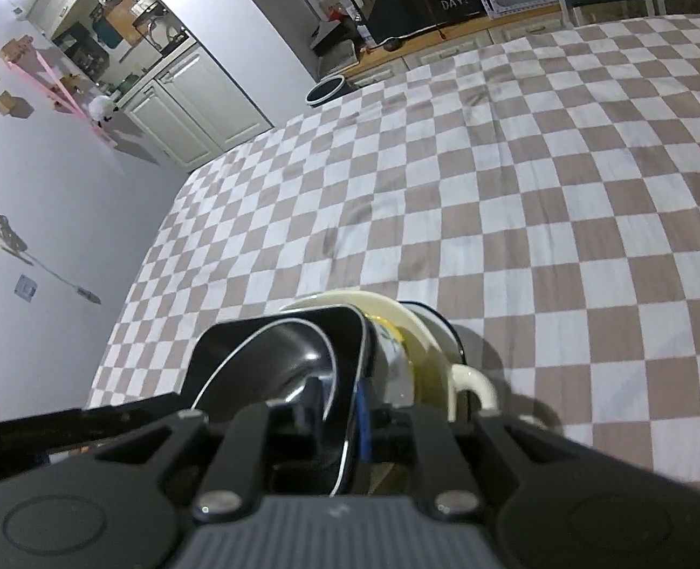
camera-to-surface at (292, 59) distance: 201.9 cm
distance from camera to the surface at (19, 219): 82.8 cm
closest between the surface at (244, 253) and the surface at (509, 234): the surface at (509, 234)
